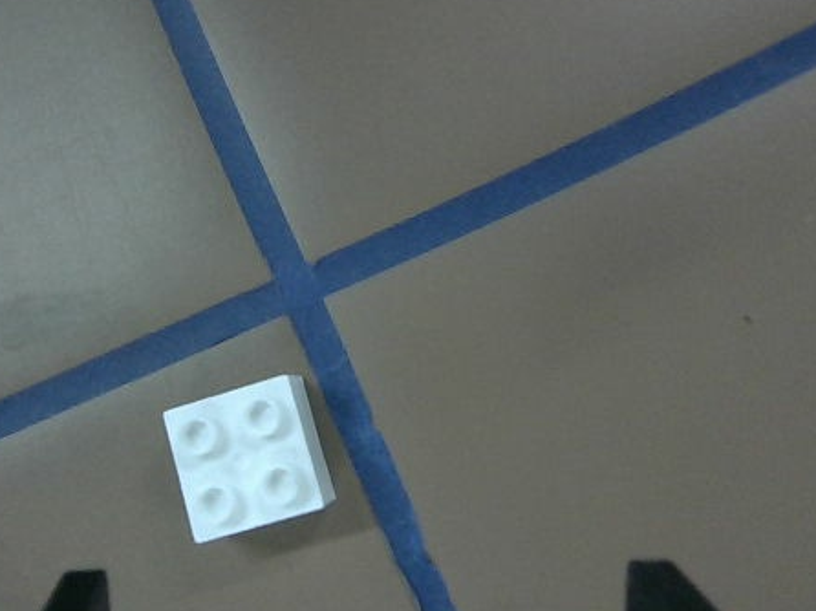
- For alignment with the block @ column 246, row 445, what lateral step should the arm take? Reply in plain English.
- For the block @ column 246, row 445: 1.0 inches to the left.
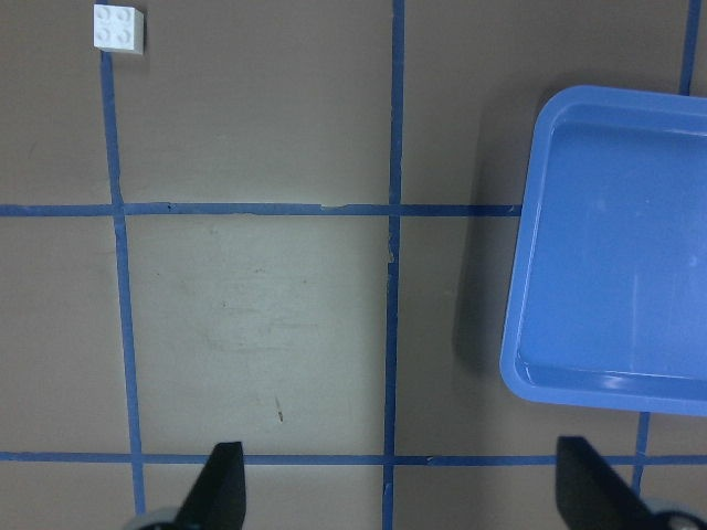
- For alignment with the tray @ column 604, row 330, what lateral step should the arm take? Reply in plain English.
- For the tray @ column 604, row 330: 8.3 inches to the right.
